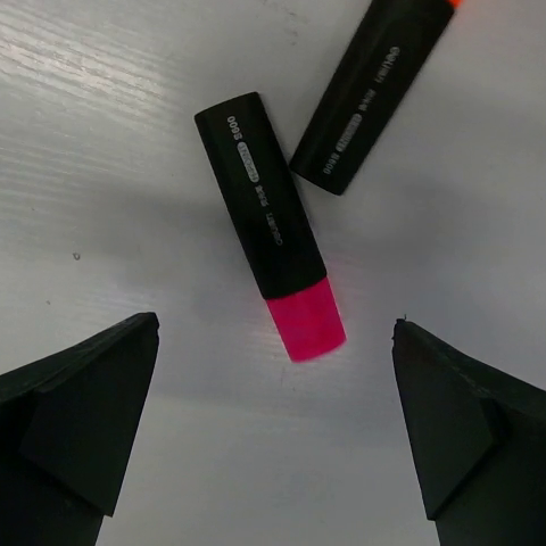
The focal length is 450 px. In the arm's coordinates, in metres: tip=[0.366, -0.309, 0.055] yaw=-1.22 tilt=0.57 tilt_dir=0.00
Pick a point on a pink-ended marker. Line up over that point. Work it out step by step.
Pink-ended marker: at (253, 175)
Spot straight below the gripper: (260, 297)
Gap right in the picture ≈ -0.002 m
Gap up in the picture ≈ 0.047 m
Picture right, in the arm's axes = (cos(yaw), sin(yaw)) = (cos(-1.22), sin(-1.22)) = (0.344, -0.939)
Picture up, in the arm's axes = (-sin(yaw), cos(yaw)) = (0.939, 0.344)
Move = gap right · picture right + gap up · picture up = -0.002 · (0.344, -0.939) + 0.047 · (0.939, 0.344) = (0.043, 0.018) m
Goal = tip + move = (0.366, -0.309) + (0.043, 0.018) = (0.409, -0.291) m
Distance to move = √(0.043² + 0.018²) = 0.047 m
Lined up before moving (within 0.02 m)? 0.047 ≥ 0.02, so no
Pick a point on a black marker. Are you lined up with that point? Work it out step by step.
Black marker: at (399, 31)
Spot straight below the gripper: (260, 297)
Gap right in the picture ≈ 0.046 m
Gap up in the picture ≈ 0.093 m
Picture right, in the arm's axes = (cos(yaw), sin(yaw)) = (cos(-1.22), sin(-1.22)) = (0.344, -0.939)
Picture up, in the arm's axes = (-sin(yaw), cos(yaw)) = (0.939, 0.344)
Move = gap right · picture right + gap up · picture up = 0.046 · (0.344, -0.939) + 0.093 · (0.939, 0.344) = (0.103, -0.011) m
Goal = tip + move = (0.366, -0.309) + (0.103, -0.011) = (0.469, -0.320) m
Distance to move = √(0.103² + (-0.011)²) = 0.104 m
Lined up (within 0.02 m)? 0.104 ≥ 0.02, so no
